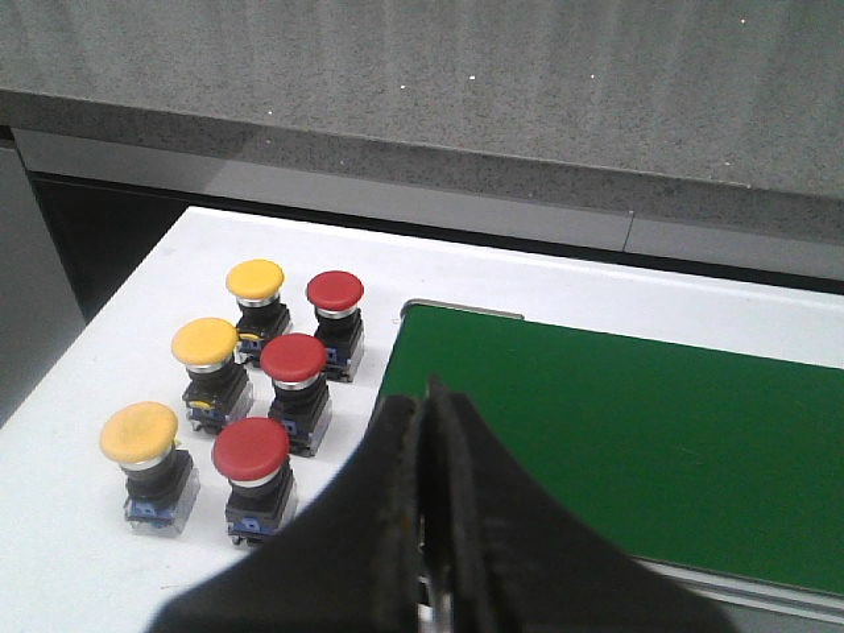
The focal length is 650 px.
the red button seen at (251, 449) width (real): 3.8 centimetres
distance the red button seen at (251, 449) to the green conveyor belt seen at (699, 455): 23.5 centimetres
